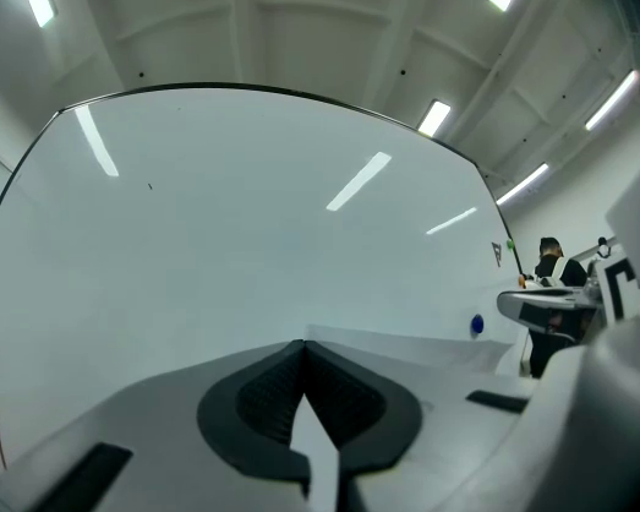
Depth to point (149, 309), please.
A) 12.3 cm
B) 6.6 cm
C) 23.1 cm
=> A)
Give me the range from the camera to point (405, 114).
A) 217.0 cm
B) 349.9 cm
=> A)
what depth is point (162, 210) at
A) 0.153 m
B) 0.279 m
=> A)
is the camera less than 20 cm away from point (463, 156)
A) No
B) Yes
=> A)
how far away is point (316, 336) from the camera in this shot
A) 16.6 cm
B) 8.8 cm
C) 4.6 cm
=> A)
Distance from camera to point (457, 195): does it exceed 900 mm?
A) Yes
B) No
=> B)
